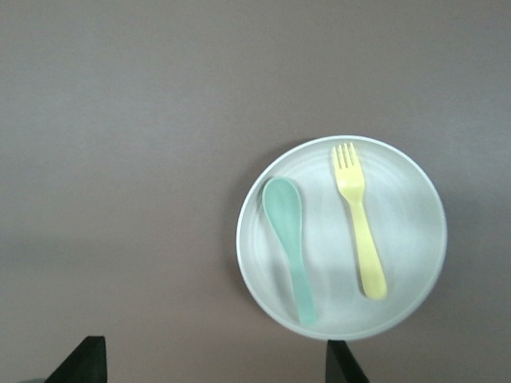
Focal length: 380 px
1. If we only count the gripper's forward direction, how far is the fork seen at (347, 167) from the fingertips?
The fork: 20.8 cm.
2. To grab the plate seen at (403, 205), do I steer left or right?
My answer: right.
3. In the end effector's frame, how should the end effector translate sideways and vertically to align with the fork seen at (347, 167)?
The sideways and vertical offset from the gripper's axis to the fork seen at (347, 167) is 11.4 cm to the right and 9.5 cm up.
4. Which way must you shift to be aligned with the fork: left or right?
Right, no doubt.
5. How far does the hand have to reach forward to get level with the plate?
The plate is 21.3 cm ahead.
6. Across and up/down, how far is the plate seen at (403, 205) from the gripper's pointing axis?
It's 17.2 cm to the right and 5.7 cm up.
